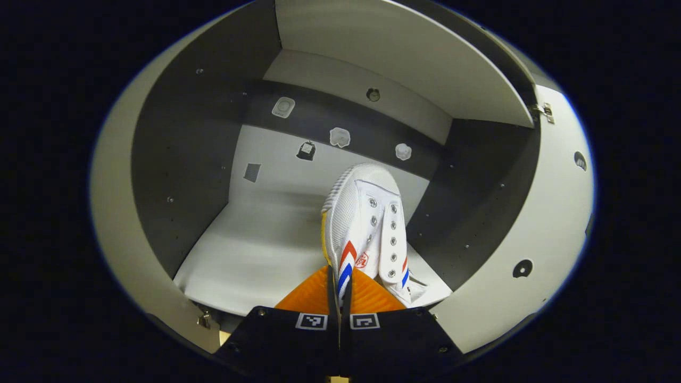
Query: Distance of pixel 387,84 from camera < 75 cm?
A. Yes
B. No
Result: A. Yes
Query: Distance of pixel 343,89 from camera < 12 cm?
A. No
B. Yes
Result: A. No
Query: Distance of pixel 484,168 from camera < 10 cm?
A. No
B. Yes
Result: A. No
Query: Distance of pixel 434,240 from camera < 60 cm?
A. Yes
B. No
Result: A. Yes
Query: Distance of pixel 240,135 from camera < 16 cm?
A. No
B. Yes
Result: A. No
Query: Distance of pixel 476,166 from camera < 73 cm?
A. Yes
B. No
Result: A. Yes
